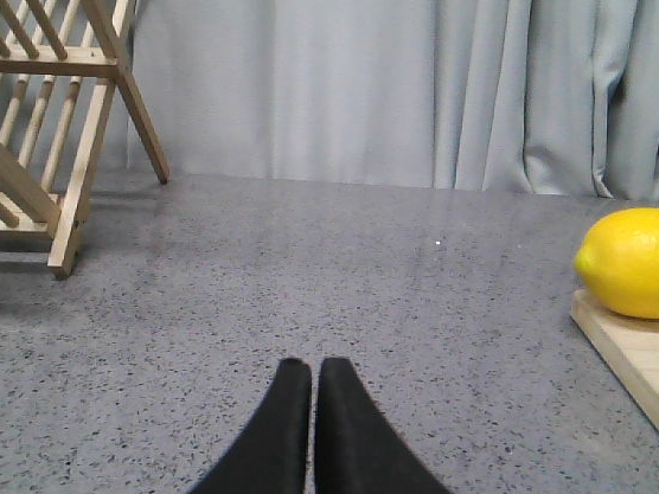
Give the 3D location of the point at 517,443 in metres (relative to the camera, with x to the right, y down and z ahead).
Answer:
(0.084, 0.088, 0.269)

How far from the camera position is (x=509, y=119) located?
66.4 cm

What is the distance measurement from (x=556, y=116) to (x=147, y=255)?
472mm

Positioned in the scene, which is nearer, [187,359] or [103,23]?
[187,359]

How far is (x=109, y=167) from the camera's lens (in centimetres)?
71.0

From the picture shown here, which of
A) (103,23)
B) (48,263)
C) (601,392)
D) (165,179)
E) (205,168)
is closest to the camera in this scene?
(601,392)

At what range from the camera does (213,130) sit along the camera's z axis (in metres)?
0.692

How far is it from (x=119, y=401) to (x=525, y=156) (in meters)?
0.564

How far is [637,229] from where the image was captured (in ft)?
1.082

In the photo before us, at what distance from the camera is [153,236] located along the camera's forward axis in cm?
50.0

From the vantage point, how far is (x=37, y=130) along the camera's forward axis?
1.534ft

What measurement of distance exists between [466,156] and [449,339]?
1.251 ft

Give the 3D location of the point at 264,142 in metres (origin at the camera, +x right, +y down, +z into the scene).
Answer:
(-0.079, -0.127, 0.706)

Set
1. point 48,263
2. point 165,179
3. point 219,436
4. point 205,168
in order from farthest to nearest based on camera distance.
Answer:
1. point 205,168
2. point 165,179
3. point 48,263
4. point 219,436

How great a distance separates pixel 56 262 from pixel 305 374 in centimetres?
34.8

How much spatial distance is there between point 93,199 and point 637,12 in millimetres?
594

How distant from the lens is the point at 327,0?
0.658m

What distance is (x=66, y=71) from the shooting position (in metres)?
0.469

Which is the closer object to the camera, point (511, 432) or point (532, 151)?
point (511, 432)

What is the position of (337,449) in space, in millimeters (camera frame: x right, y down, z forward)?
(1, 29, 85)

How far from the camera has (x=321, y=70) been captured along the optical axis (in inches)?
26.83

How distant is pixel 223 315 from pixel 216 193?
0.288 m

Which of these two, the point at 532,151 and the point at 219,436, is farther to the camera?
the point at 532,151
